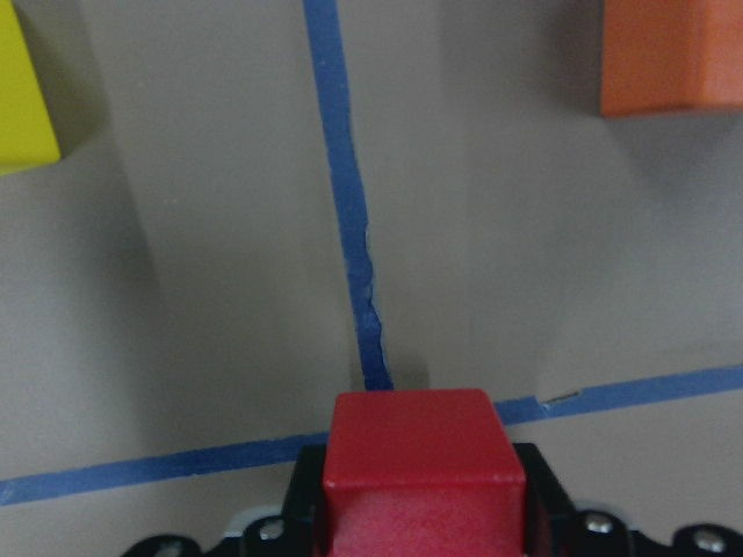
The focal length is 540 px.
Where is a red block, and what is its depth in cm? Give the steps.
Position in the image: (424, 480)
Opposite edges: (324, 473), (524, 473)
Span in pixels = 524 - 324 = 200 px
Real span: about 4.8 cm
Distance from the camera = focal length * real span / span in pixels = 540 * 4.8 / 200 = 13.0 cm
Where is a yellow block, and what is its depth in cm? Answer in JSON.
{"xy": [29, 145], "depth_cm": 14.8}
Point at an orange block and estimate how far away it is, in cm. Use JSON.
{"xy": [671, 51], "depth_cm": 12.9}
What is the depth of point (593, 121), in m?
0.170
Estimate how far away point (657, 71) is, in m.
0.135
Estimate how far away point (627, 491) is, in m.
0.200
